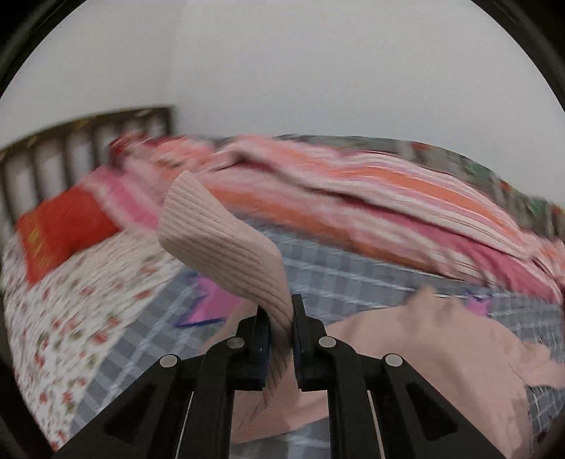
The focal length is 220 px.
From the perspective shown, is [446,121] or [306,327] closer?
[306,327]

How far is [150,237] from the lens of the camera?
43.9 cm

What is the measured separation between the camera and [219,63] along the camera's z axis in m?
0.59

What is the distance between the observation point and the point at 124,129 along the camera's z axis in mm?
607

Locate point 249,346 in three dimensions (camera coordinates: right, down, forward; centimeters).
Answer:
(-1.1, 3.8, 7.4)

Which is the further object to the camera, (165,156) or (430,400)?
(165,156)

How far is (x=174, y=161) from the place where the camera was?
1.573ft

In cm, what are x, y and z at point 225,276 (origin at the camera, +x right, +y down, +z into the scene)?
(-2.1, 1.2, 8.3)

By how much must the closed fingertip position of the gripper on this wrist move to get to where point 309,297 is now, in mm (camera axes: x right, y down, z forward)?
(47, 47, 205)

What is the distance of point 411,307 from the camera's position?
287 millimetres

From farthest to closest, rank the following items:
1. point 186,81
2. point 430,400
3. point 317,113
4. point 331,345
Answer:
1. point 186,81
2. point 317,113
3. point 331,345
4. point 430,400

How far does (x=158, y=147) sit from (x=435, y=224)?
672mm

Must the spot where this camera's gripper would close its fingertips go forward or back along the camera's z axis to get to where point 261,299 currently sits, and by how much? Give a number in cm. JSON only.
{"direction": "back", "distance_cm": 4.3}

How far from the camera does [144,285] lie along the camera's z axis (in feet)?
1.03

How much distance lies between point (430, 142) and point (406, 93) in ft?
0.50

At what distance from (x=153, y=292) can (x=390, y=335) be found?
36.6 centimetres

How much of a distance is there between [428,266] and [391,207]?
13.7cm

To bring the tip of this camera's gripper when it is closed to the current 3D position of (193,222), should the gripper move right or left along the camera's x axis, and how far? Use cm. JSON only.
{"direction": "left", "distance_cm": 3.2}

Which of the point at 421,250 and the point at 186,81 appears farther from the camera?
the point at 186,81

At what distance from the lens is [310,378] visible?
63 mm

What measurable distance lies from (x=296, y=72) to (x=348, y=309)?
2.177ft

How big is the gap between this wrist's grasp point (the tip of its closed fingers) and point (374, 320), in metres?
0.22

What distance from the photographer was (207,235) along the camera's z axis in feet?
0.25

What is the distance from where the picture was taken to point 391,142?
1.416 feet

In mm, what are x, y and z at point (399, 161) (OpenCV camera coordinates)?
(241, -169, 365)

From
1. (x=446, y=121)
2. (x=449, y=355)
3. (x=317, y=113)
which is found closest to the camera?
(x=449, y=355)

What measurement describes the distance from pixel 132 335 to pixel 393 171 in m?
0.51
